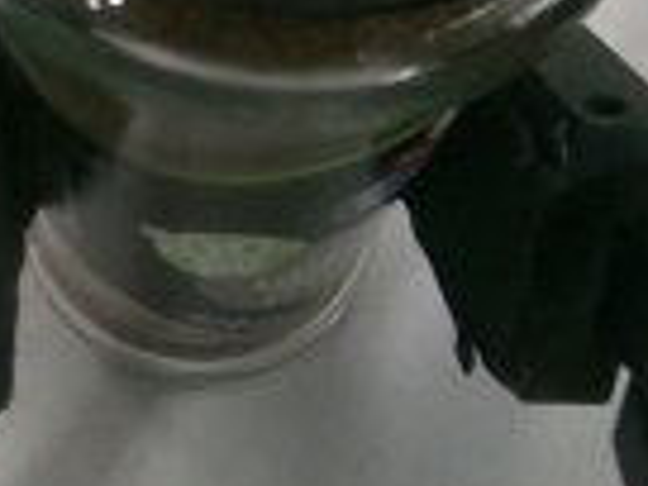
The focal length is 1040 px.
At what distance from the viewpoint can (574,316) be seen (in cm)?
6.8

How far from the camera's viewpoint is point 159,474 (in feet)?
0.39

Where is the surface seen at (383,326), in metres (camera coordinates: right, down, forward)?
(0.006, 0.010, 0.128)

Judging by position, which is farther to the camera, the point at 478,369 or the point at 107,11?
the point at 478,369

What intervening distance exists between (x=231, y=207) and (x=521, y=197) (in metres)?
0.02

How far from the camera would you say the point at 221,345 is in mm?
101

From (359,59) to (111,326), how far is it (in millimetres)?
61

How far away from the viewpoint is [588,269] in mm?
67

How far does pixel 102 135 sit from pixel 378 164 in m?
0.02

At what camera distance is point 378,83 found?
47 millimetres

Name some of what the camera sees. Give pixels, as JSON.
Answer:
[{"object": "small glass spice jar", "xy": [221, 278]}]

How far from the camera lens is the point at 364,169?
6.3cm

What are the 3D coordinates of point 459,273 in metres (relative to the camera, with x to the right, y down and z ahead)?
(0.009, 0.002, 0.078)

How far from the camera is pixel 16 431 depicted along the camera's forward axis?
0.12 meters

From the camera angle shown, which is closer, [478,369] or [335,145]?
[335,145]

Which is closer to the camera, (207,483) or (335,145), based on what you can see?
(335,145)

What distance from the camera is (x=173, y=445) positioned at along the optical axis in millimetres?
119
